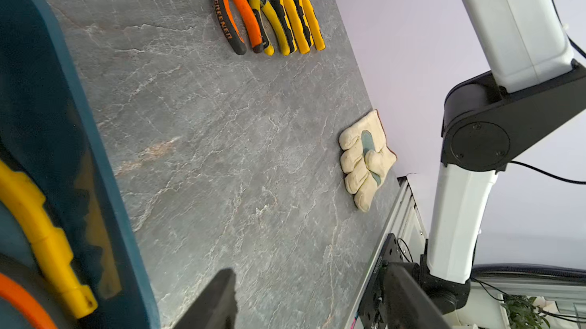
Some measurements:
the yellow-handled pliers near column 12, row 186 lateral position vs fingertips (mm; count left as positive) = 163
